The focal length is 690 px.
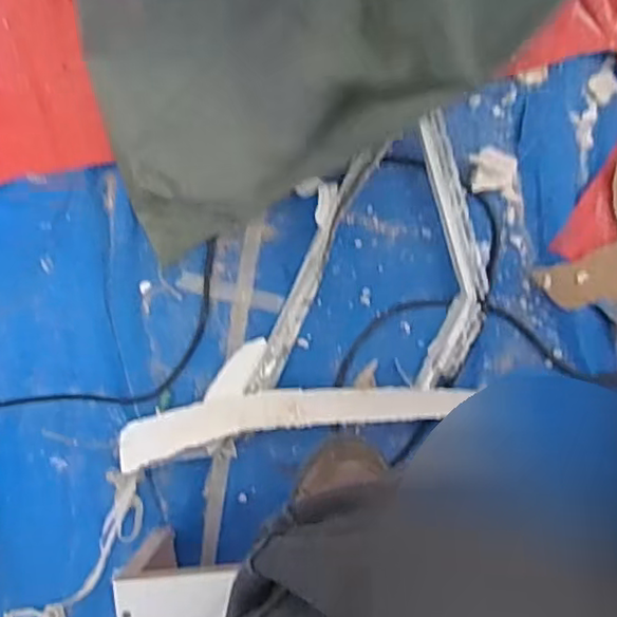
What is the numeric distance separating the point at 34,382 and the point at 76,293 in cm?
11.5

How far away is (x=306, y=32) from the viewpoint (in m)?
0.499

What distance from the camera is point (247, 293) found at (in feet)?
2.537

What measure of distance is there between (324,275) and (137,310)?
21.4 cm

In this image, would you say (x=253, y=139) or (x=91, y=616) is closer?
(x=253, y=139)

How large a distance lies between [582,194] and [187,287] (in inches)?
16.98

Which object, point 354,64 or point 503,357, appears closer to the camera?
point 354,64

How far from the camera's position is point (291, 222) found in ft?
2.520

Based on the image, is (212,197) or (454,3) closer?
(454,3)

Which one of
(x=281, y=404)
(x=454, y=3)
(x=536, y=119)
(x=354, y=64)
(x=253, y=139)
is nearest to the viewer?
(x=454, y=3)

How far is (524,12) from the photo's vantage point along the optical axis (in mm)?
436

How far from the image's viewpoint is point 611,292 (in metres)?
0.764

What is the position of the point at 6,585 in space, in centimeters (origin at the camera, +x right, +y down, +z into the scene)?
(-35.5, 32.7, 75.8)

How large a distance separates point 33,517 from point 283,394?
1.116ft

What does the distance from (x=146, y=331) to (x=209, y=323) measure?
73 millimetres

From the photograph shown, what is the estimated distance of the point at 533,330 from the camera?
2.545 ft

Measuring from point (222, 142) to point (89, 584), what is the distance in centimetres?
50.7

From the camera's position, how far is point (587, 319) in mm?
769

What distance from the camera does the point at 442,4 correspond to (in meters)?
0.419

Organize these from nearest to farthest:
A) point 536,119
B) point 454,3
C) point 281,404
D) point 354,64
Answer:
point 454,3, point 354,64, point 281,404, point 536,119

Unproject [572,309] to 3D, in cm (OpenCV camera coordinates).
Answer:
(27.1, 0.2, 76.5)

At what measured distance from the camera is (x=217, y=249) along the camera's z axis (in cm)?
76.4

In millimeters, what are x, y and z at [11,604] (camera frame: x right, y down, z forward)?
(-349, 348, 756)
